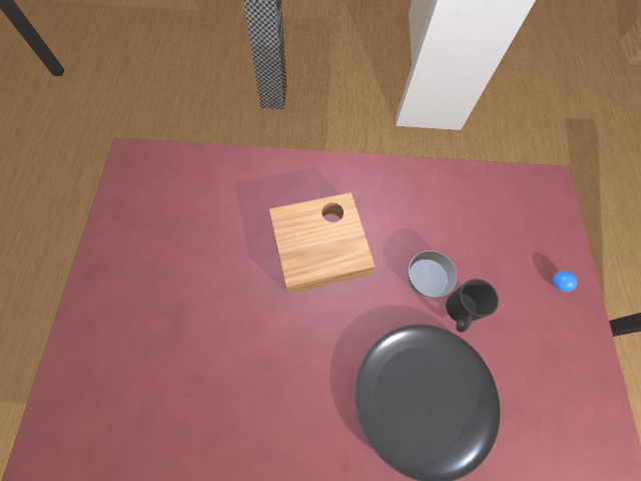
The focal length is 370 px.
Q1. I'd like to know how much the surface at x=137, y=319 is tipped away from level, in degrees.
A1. roughly 0 deg

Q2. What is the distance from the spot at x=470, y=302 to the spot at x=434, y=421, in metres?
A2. roughly 0.246 m

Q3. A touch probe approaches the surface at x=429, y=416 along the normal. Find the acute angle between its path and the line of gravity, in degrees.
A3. roughly 0 deg

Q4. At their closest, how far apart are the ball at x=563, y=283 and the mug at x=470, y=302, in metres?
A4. roughly 0.171 m

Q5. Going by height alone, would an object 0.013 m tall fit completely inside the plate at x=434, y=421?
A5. yes

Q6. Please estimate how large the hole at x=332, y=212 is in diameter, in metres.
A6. roughly 0.047 m

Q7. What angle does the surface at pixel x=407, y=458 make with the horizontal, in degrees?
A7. roughly 21 deg

